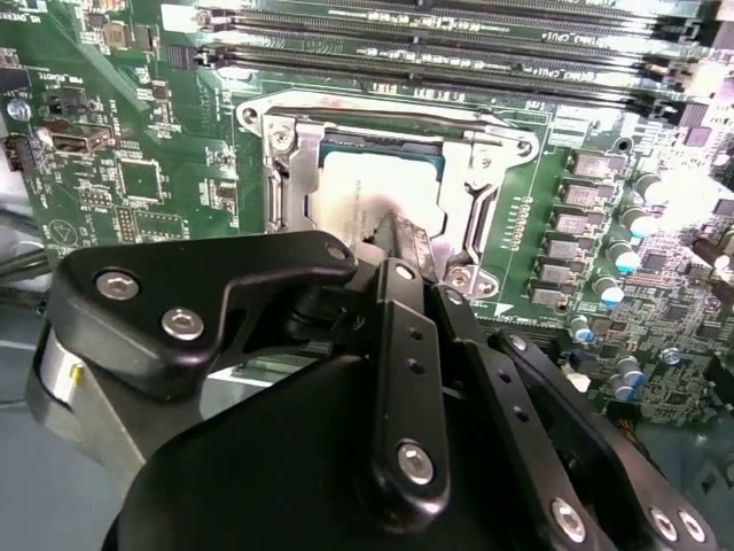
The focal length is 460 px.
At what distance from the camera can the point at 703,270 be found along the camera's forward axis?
168 mm

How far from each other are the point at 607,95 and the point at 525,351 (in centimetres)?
8.6

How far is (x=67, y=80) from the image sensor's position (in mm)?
160

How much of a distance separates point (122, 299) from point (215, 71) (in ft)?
0.355

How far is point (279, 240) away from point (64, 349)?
50mm

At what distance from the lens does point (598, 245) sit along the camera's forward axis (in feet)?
0.554

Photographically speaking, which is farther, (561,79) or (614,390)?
(614,390)

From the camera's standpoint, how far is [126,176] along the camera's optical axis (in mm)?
176

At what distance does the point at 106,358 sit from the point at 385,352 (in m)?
0.047

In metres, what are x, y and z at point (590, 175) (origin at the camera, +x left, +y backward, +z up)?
(-0.074, -0.149, 0.032)

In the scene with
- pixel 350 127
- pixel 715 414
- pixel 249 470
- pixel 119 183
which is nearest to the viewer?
pixel 249 470

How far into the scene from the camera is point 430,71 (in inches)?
5.64

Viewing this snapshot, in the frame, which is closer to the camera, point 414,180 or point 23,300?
point 414,180

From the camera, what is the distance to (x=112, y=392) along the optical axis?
0.069 metres

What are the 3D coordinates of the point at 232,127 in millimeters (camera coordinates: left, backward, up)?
(48, -162, 51)

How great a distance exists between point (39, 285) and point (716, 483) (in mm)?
309

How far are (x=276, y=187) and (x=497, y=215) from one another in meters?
0.081

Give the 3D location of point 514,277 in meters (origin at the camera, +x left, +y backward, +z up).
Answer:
(-0.059, -0.180, -0.002)

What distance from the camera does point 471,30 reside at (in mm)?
136

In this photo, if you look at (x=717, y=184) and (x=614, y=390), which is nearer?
(x=717, y=184)

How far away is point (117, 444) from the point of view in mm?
67

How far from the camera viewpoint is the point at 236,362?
3.99 inches

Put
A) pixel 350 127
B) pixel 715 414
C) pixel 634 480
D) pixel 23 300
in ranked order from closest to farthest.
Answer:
pixel 634 480, pixel 350 127, pixel 715 414, pixel 23 300
